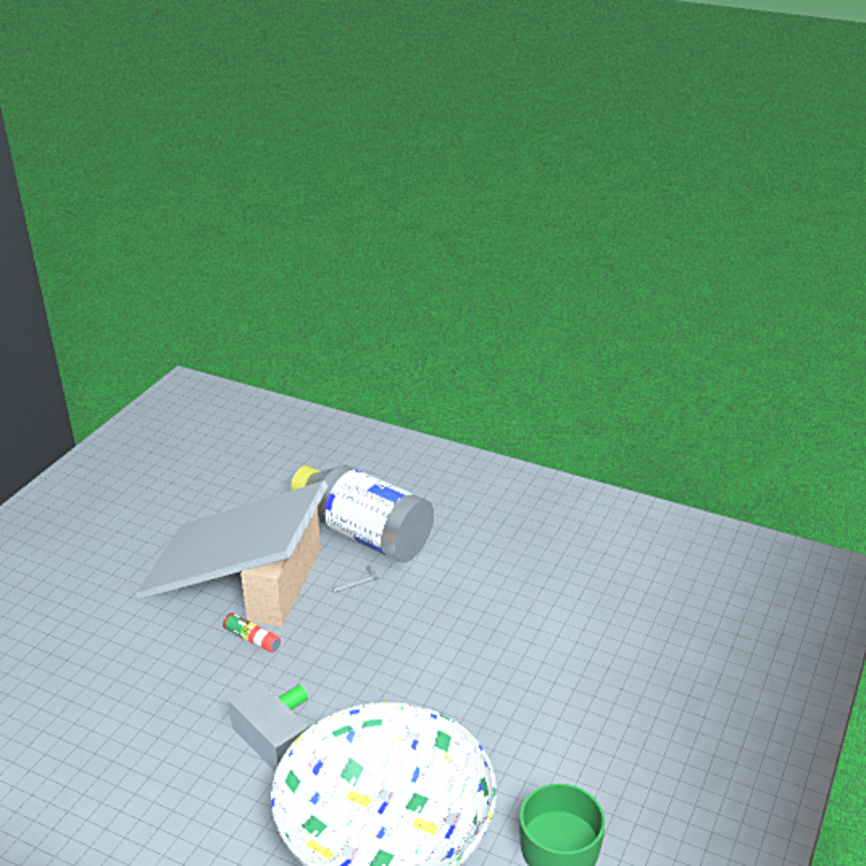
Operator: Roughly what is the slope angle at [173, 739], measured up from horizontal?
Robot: 0°
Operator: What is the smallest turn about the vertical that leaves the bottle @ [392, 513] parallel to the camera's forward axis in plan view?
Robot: 55°
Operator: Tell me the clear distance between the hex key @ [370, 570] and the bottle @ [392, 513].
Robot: 1.4 cm
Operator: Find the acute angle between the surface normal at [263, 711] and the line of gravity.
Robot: 0°
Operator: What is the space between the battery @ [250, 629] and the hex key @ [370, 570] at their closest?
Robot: 7.2 cm
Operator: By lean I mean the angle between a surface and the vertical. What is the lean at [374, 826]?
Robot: 90°
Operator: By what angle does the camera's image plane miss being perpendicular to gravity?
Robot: 55°
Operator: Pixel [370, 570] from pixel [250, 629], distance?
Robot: 12.3 cm
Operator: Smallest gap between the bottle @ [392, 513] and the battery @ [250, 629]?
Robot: 12.2 cm
